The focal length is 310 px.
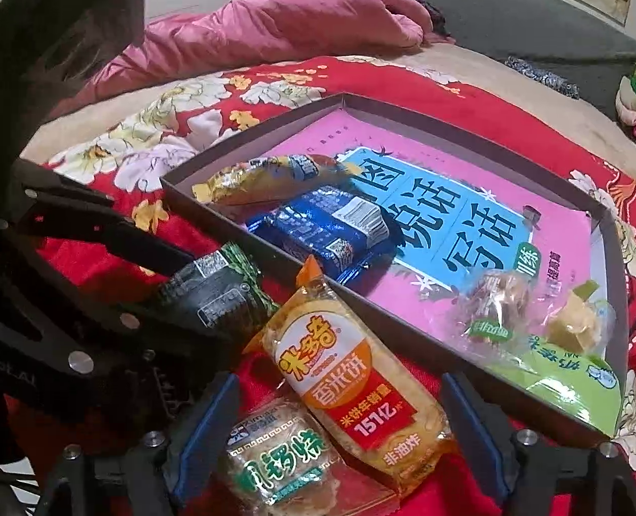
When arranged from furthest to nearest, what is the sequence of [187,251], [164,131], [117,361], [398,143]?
[164,131] → [398,143] → [187,251] → [117,361]

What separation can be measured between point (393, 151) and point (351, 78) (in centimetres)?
25.1

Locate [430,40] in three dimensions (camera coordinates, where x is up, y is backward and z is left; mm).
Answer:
(1204, -1311, -569)

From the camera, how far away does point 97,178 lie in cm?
25.6

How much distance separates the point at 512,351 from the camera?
0.111 meters

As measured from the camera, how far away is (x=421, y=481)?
99mm

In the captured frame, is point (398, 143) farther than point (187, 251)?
Yes

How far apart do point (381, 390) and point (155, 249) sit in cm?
13.4

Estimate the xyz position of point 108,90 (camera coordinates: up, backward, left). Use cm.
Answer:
(42.3, -55.5, 51.6)

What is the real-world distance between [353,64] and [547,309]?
0.549 meters

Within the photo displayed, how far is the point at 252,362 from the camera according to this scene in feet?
0.448

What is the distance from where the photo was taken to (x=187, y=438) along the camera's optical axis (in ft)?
0.231

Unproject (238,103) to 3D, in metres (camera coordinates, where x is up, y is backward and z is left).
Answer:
(0.173, -0.310, 0.090)

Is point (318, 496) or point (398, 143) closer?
point (318, 496)

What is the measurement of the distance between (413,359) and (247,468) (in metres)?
0.080

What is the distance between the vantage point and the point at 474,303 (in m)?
0.126

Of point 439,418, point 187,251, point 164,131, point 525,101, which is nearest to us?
point 439,418

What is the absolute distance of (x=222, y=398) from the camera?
0.309ft

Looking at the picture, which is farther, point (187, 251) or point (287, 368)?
point (187, 251)

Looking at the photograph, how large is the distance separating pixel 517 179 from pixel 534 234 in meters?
0.075

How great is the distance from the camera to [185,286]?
128mm

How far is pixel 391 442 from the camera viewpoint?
0.310 feet

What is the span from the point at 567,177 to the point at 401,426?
0.378 meters
